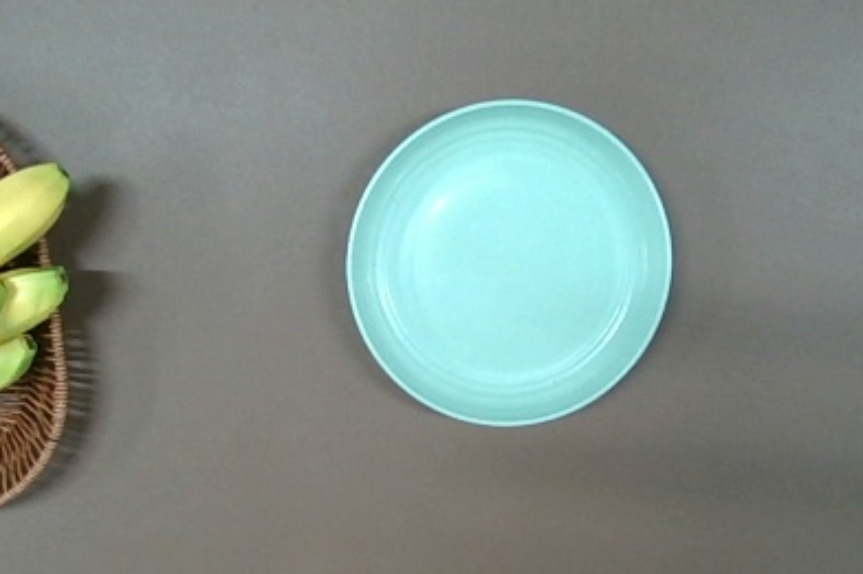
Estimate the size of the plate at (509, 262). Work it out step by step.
Actual size: about 20.3 cm
Opposite edges: (346, 262), (672, 262)
Size in the image = 672 - 346 = 326 px
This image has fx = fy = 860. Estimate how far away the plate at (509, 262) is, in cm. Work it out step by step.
Distance = focal length * actual size / size in the image = 860 * 20.3 / 326 = 53.6 cm
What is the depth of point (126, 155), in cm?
54.4
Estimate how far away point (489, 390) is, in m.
0.56
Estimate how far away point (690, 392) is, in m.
0.57
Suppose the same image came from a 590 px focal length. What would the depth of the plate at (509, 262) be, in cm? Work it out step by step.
Distance = focal length * actual size / size in the image = 590 * 20.3 / 326 = 36.7 cm
